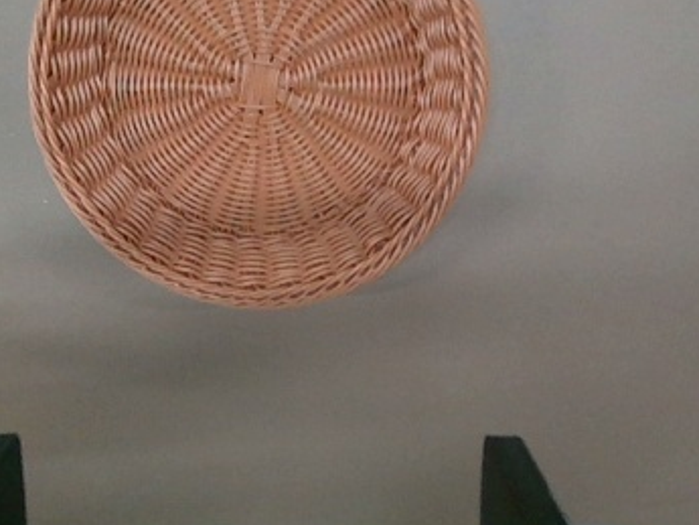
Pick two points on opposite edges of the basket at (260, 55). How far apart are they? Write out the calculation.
Actual size ≈ 29.0 cm
Edges: (32, 38), (482, 113)
Size in pixels = √((482 − 32)² + (113 − 38)²) = 456 px
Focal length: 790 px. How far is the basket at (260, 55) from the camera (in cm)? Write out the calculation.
Depth = focal length × actual size / size in pixels = 790 × 29.0 / 456 = 50.2 cm
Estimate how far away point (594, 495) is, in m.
0.628
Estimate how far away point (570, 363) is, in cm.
60.4
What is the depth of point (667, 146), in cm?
56.9
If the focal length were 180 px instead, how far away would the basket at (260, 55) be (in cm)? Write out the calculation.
Depth = focal length × actual size / size in pixels = 180 × 29.0 / 456 = 11.4 cm
